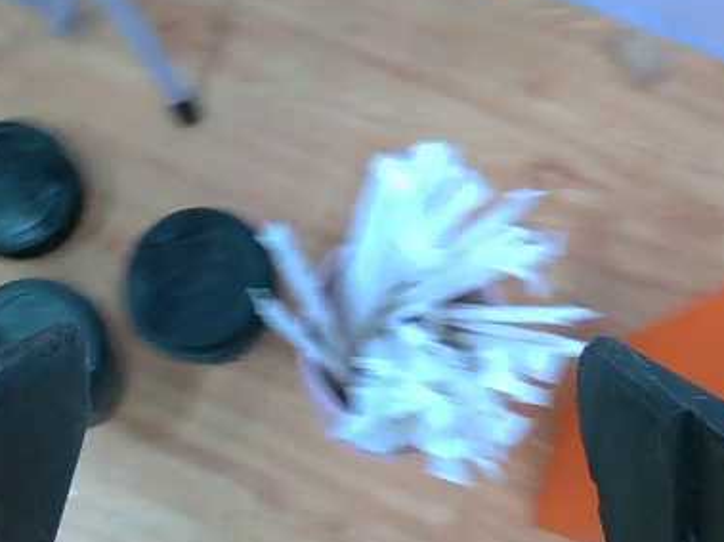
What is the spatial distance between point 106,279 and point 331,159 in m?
0.18

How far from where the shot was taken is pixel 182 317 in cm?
45.2

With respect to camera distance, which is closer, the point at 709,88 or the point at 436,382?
the point at 436,382

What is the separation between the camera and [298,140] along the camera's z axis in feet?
2.02

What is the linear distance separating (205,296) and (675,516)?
1.241 ft

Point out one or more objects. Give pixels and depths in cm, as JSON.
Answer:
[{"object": "loose black lid", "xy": [12, 187], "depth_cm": 55.9}]

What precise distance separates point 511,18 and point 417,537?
0.40 meters

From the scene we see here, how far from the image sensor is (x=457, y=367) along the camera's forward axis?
1.125 ft

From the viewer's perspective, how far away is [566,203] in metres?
0.61

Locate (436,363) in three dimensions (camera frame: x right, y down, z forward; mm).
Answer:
(31, 38, 342)

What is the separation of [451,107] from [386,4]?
0.341 ft

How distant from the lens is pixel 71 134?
0.61 metres

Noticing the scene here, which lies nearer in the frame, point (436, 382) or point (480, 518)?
point (436, 382)

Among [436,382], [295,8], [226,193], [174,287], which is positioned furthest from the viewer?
[295,8]

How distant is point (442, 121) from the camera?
625 millimetres

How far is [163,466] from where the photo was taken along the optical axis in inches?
21.35

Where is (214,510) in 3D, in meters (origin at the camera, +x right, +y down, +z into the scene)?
(-0.095, 0.155, 0.536)

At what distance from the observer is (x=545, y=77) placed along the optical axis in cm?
64.1
